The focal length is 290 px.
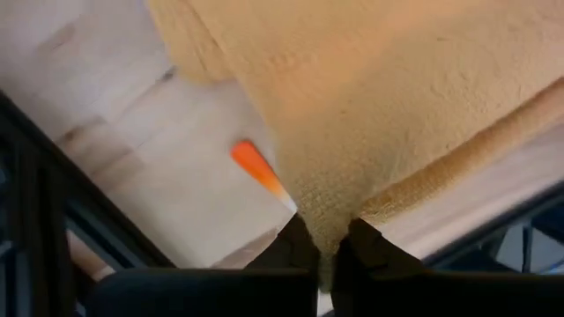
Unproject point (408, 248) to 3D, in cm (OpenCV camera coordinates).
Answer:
(10.0, 7.0, 22.9)

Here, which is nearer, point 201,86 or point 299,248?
point 299,248

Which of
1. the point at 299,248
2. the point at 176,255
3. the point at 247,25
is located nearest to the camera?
the point at 299,248

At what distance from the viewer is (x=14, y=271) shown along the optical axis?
0.137 m

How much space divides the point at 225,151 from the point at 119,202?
82mm

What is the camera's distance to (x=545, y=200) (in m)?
0.227

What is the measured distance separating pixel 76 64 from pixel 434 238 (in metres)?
0.277

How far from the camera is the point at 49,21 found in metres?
0.155

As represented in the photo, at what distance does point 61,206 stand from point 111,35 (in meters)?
0.102

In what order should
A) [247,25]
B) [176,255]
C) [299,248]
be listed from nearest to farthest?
[299,248]
[247,25]
[176,255]

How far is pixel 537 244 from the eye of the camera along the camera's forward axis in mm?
243

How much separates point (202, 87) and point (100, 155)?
0.262 ft

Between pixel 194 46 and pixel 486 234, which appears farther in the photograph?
pixel 486 234

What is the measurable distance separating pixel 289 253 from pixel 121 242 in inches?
6.54

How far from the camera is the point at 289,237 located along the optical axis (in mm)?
71

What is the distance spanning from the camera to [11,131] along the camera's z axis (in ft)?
0.520

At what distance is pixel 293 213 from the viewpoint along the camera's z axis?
208 mm

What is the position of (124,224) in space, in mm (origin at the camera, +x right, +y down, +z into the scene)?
(-109, 43, 193)

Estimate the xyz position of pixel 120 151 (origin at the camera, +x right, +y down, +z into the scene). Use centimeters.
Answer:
(-10.6, -0.6, 18.3)

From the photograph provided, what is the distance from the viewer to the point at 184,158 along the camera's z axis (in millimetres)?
188

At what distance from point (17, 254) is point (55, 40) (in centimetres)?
11.5

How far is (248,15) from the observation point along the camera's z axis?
6.33 inches
